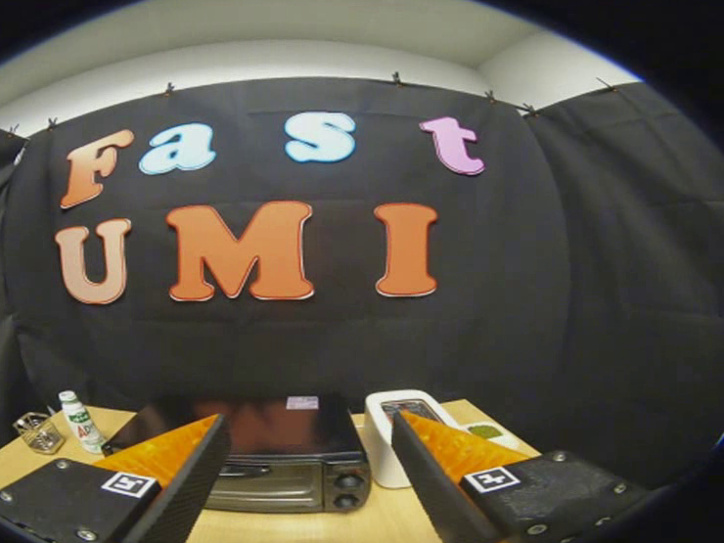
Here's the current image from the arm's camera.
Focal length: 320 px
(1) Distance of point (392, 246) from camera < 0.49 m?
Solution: no
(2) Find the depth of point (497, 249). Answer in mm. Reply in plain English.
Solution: Seen from the camera, point (497, 249) lies at a depth of 1000 mm.
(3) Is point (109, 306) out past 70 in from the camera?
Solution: no
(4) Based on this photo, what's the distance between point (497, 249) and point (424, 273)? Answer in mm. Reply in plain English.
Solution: distance from point (497, 249) to point (424, 273) is roughly 293 mm
